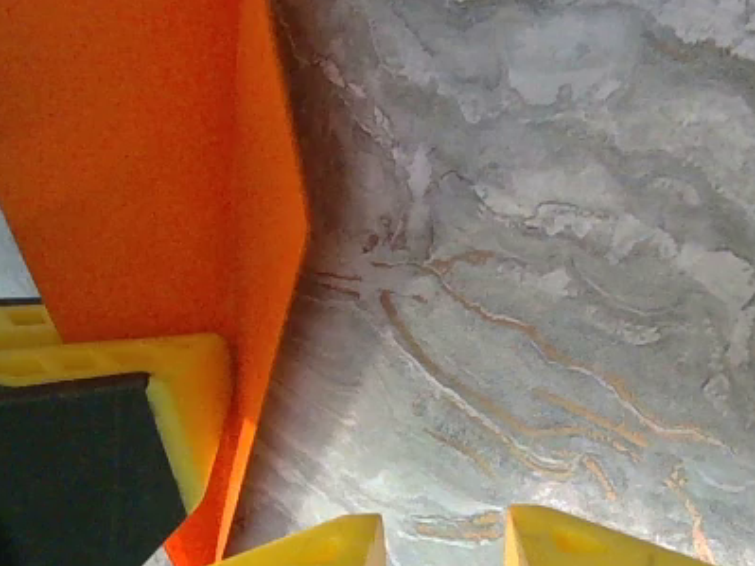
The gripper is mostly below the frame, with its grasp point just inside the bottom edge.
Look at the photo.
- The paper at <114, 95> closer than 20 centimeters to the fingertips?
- Yep.
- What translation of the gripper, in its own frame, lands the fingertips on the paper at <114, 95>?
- 6.9 centimeters to the left; 3.8 centimeters up; 8.8 centimeters forward.
